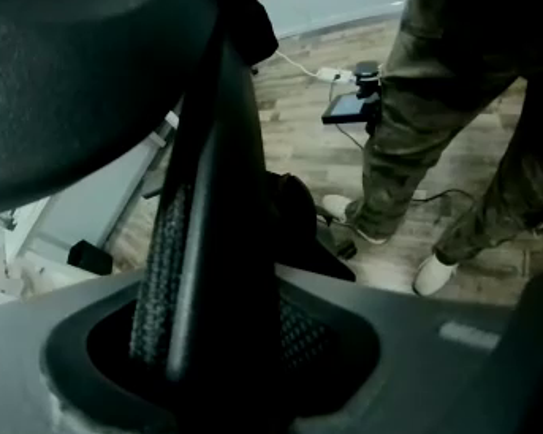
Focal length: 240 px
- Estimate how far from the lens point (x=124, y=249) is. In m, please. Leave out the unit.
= 1.580
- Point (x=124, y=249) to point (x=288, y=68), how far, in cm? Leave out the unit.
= 185.1
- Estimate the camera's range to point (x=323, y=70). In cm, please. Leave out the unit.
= 139.7
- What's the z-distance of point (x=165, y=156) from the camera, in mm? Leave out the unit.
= 1858
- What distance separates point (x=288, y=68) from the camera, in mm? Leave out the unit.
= 1594
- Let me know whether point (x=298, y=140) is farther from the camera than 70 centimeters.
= yes
